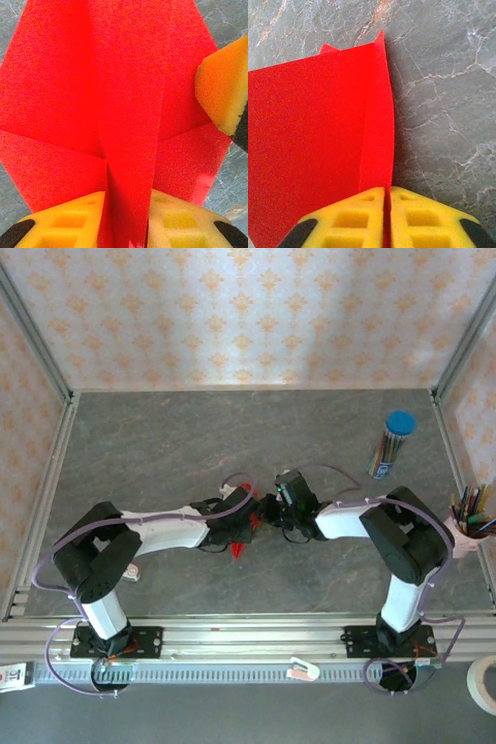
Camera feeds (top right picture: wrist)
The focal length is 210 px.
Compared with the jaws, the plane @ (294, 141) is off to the left.
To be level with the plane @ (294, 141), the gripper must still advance 1 in.
